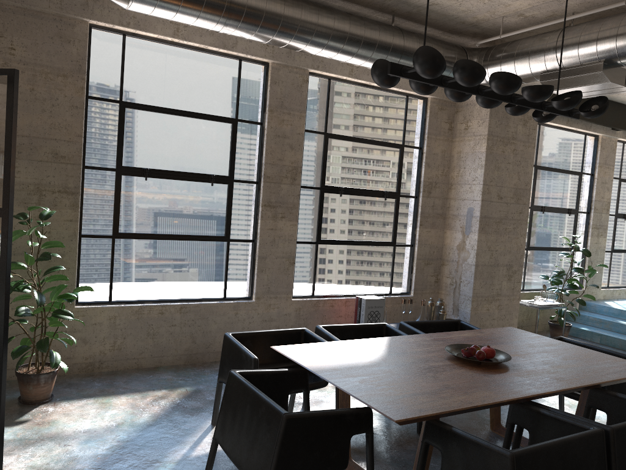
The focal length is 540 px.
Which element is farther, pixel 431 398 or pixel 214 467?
pixel 214 467

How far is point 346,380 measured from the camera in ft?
9.94

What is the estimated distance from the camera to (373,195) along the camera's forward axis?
6.59 meters

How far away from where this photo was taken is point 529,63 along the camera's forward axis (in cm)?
556

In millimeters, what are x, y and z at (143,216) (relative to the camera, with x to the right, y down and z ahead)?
(-1631, -179, 5213)

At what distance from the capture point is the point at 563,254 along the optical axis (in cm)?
788

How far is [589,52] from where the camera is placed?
5.01m

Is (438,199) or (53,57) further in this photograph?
(438,199)

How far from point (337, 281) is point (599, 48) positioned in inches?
140

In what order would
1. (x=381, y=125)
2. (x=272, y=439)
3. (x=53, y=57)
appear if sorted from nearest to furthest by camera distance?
(x=272, y=439), (x=53, y=57), (x=381, y=125)

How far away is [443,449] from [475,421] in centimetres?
212

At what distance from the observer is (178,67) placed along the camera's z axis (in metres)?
5.25

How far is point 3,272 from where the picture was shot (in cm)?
290

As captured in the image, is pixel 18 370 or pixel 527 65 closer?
pixel 18 370

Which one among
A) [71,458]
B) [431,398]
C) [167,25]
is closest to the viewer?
[431,398]

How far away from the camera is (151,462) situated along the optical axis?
11.4 feet

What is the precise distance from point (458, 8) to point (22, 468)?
17.7 ft

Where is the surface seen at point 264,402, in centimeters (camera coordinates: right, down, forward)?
(-24, 84, 271)

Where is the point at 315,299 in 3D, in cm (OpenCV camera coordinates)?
(2, 74, 622)

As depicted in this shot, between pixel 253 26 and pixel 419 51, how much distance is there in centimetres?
233

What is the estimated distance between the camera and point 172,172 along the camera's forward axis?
209 inches

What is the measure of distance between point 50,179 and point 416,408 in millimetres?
3693

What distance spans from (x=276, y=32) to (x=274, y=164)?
1389mm
